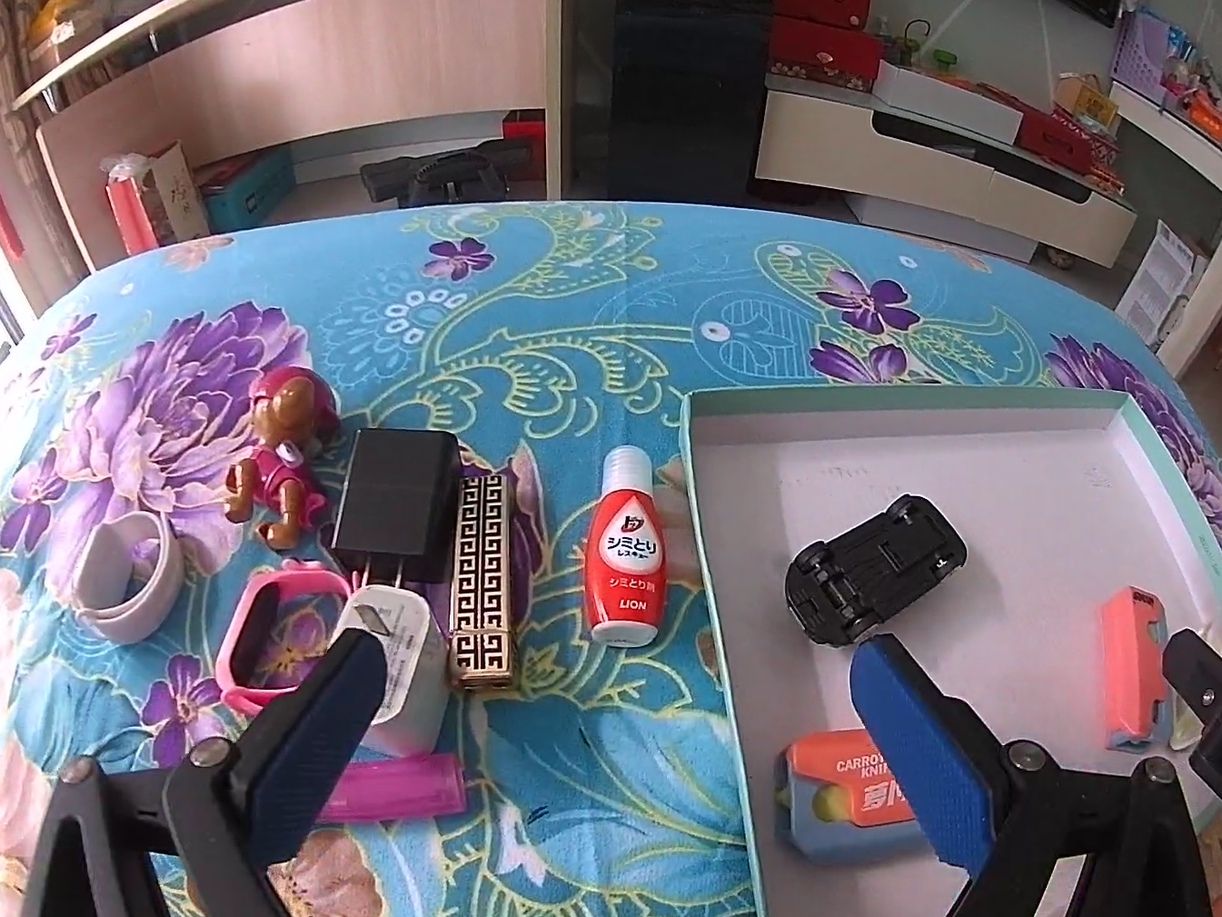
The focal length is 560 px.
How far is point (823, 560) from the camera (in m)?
0.174
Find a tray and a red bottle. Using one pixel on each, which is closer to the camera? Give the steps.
Tray: at (1065, 496), depth ≈ 21.8 cm
Red bottle: at (626, 537), depth ≈ 18.7 cm
Depths: 18.7 < 21.8
Closer to the camera: red bottle
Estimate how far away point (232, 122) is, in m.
1.037
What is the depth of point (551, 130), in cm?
81.2
